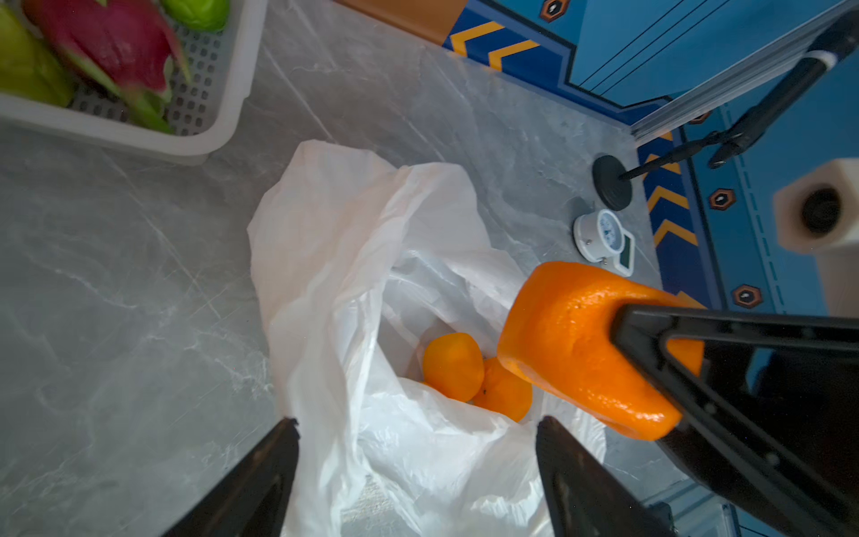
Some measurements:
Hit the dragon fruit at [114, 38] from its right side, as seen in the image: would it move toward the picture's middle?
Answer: no
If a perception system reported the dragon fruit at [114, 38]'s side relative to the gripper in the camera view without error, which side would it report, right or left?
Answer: left
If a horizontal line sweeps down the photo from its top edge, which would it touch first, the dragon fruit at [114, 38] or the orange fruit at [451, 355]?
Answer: the dragon fruit
